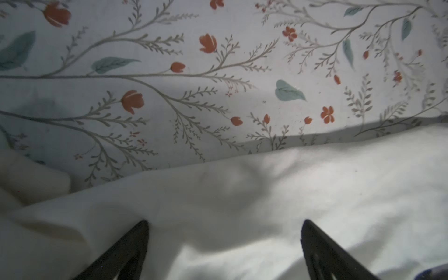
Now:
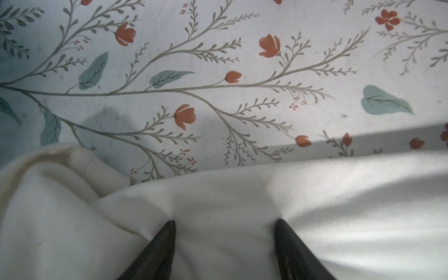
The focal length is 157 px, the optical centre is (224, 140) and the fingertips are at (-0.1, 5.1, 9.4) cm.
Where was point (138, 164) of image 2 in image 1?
[84, 149]
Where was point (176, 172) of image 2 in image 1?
[127, 153]
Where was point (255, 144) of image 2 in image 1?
[199, 125]
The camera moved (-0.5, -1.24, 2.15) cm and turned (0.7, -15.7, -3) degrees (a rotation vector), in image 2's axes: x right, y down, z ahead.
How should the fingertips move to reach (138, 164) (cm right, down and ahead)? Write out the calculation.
In image 1: (84, 149)
Lens distortion: small
Corrected for the turn = (84, 149) rotated by (-0.7, 15.7, 3) degrees = (147, 144)
Disparity in y = 144 − 164 = -20 px
Pixels from centre = 144 − 140 = 4 px
Depth = (focal length × move down − pixels from centre × move ahead) ÷ disparity = (157 × (-1.24) − 4 × 2.15) ÷ (-20) = (-194.68 − 8.6) ÷ (-20) = -203.28 ÷ (-20) = 10.2 cm
Right of the camera = (x − centre x) × depth ÷ focal length = (138 − 224) × 10.2 ÷ 157 = -5.6 cm
Down from the camera = (y − centre y) × depth ÷ focal length = (164 − 140) × 10.2 ÷ 157 = 1.6 cm
From the fingertips = (right, down, depth) − fingertips = (-5.6, 1.6, 10.2) − (-0.1, 5.1, 9.4) = (-5.5, -3.5, 0.8) cm
If I closed now, would that point be between the fingertips? no
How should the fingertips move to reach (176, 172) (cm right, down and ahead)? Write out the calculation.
In image 1: (127, 153)
Lens distortion: small
Corrected for the turn = (127, 153) rotated by (-0.7, 15.7, 3) degrees = (178, 150)
Disparity in y = 150 − 172 = -22 px
Pixels from centre = 150 − 140 = 10 px
Depth = (focal length × move down − pixels from centre × move ahead) ÷ disparity = (157 × (-1.24) − 10 × 2.15) ÷ (-22) = (-194.68 − 21.5) ÷ (-22) = -216.18 ÷ (-22) = 9.8 cm
Right of the camera = (x − centre x) × depth ÷ focal length = (176 − 224) × 9.8 ÷ 157 = -3.0 cm
Down from the camera = (y − centre y) × depth ÷ focal length = (172 − 140) × 9.8 ÷ 157 = 2.0 cm
From the fingertips = (right, down, depth) − fingertips = (-3.0, 2.0, 9.8) − (-0.1, 5.1, 9.4) = (-2.9, -3.1, 0.4) cm
If I closed now, would that point be between the fingertips? no
